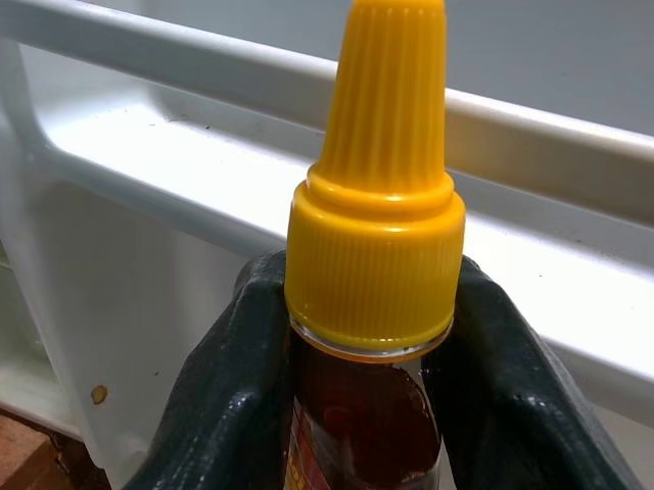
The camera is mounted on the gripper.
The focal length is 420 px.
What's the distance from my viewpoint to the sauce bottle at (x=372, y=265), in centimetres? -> 5.7
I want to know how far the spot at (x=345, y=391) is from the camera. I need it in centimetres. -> 6.5
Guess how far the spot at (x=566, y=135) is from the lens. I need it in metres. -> 0.074
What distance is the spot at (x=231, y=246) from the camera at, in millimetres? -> 126
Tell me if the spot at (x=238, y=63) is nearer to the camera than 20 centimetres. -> Yep
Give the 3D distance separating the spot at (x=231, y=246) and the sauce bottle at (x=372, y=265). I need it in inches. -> 3.1
